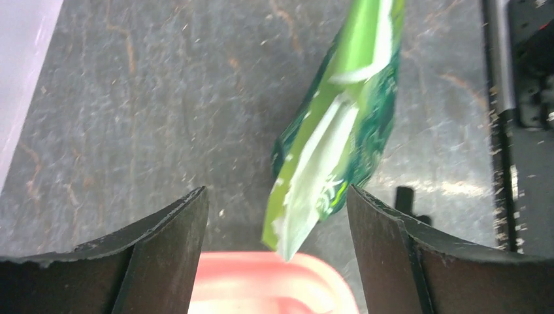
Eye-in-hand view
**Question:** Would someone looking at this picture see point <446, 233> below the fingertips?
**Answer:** Yes

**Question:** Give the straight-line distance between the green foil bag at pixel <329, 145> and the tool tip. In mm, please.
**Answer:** Around 53 millimeters

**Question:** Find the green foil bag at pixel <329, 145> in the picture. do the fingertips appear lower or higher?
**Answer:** Lower

